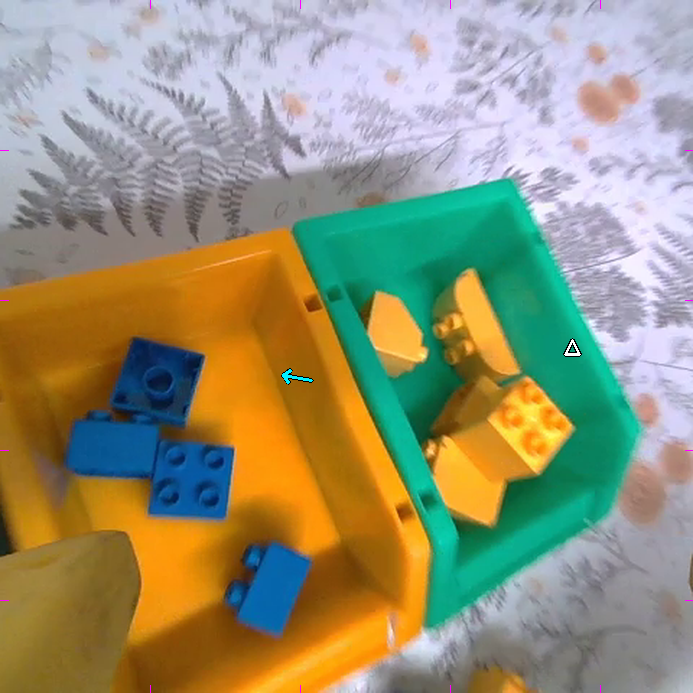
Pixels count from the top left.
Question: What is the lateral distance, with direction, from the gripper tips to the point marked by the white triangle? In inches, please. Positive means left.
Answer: -3.1

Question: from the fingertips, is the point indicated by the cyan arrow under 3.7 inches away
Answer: No

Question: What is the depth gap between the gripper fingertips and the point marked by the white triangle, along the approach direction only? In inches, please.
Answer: 6.9

